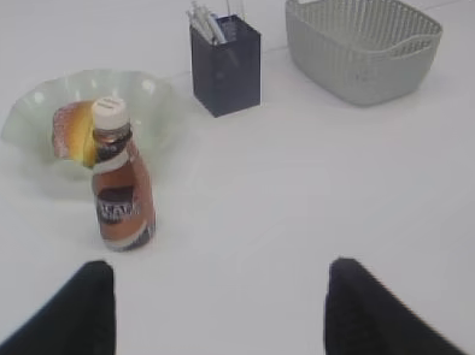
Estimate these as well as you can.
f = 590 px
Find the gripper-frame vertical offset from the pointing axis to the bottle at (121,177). Down: 14.9 cm.
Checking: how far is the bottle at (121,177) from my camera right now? Roughly 54.6 cm.
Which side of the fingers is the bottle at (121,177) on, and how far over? Left: 8.6 cm.
